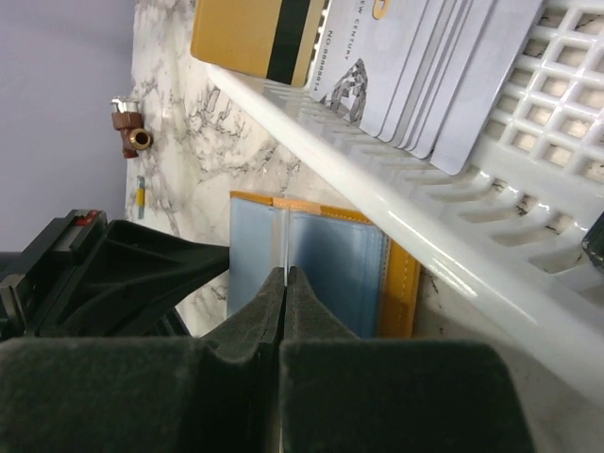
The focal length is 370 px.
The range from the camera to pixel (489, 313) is 7.2 cm.
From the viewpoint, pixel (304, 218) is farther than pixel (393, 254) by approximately 3.9 cm.
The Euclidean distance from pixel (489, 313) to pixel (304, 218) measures 11.1 cm.
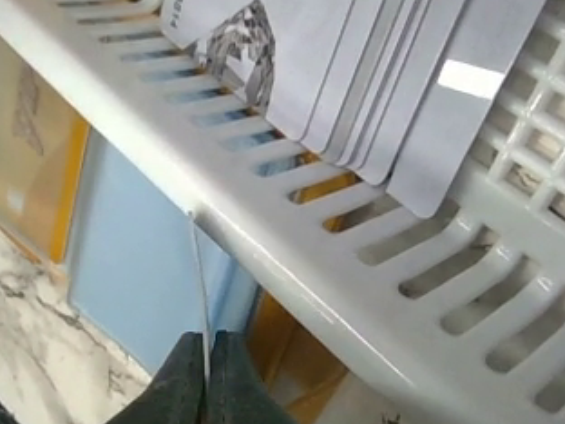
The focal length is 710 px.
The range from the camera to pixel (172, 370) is 11.5 cm.
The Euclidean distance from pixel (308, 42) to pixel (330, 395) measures 8.7 cm.
